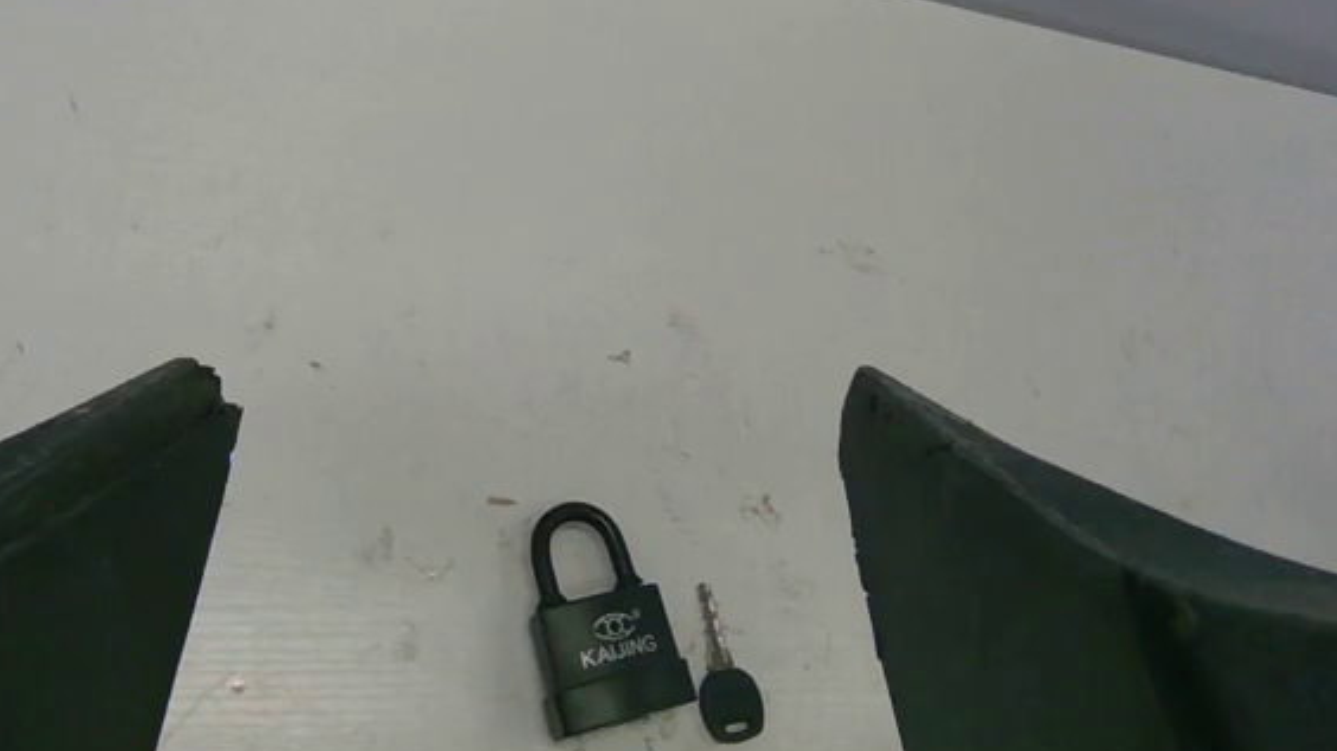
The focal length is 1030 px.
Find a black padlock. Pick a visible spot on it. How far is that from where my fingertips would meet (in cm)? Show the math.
Where the fingertips would meet: at (525, 383), depth ≈ 14.9 cm
Black padlock: at (619, 674), depth ≈ 38.9 cm
Ahead = object depth − fingertip depth = 38.9 − 14.9 = 24.0 cm
Right of the fingertips ≈ 2.8 cm
Down from the fingertips ≈ 13.8 cm
Total distance = √(ahead² + right² + down²) = √(24.0² + 2.8² + 13.8²) = 27.8 cm
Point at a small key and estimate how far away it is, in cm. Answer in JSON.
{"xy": [731, 697], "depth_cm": 42.2}
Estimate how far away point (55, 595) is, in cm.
9.9
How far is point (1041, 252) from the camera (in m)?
0.60
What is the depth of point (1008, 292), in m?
0.58
